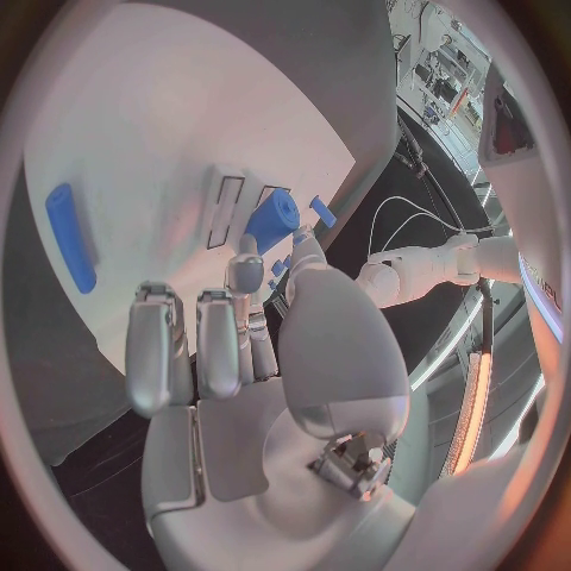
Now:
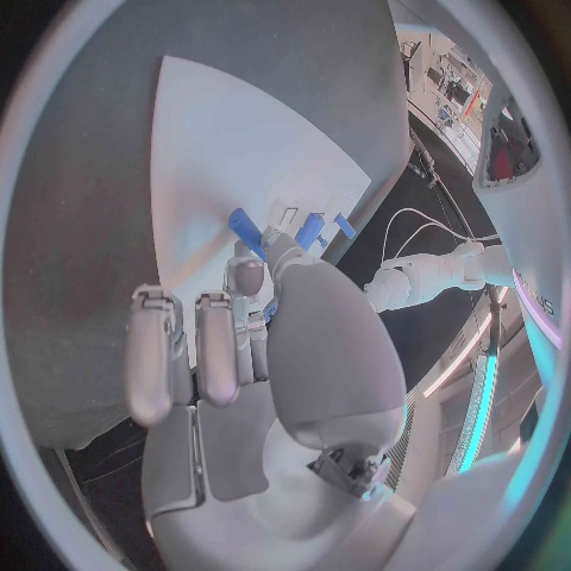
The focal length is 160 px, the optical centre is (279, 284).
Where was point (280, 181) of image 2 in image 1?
[214, 139]
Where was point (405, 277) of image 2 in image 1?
[394, 273]
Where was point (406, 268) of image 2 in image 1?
[395, 262]
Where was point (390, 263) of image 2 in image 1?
[378, 257]
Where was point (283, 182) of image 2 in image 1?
[221, 142]
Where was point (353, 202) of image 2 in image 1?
[335, 186]
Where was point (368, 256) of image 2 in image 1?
[353, 249]
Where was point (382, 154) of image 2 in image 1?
[368, 129]
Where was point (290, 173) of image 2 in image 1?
[231, 127]
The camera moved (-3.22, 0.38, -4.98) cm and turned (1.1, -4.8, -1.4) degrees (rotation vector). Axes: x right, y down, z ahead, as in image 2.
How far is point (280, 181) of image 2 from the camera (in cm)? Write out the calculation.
Match in image 1: (214, 139)
Lens distortion: too large to triangulate
Depth by eye ≈ 13.2 cm
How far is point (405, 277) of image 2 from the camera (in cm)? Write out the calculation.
Match in image 1: (394, 273)
Lens distortion: too large to triangulate
Depth by eye ≈ 34.1 cm
